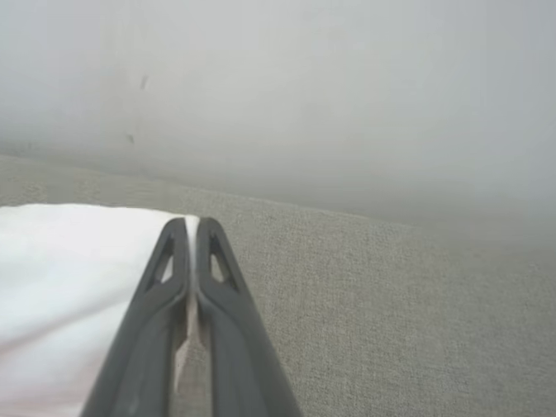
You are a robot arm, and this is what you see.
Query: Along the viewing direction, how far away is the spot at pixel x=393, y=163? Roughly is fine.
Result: 438 millimetres
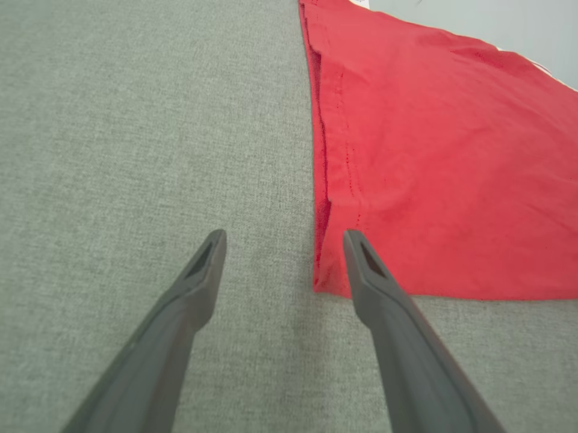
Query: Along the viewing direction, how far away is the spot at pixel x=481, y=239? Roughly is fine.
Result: 153 millimetres
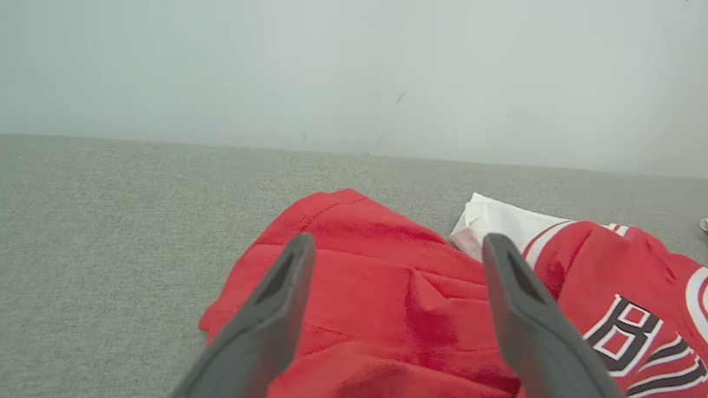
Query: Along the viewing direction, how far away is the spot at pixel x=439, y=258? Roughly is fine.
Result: 246 millimetres
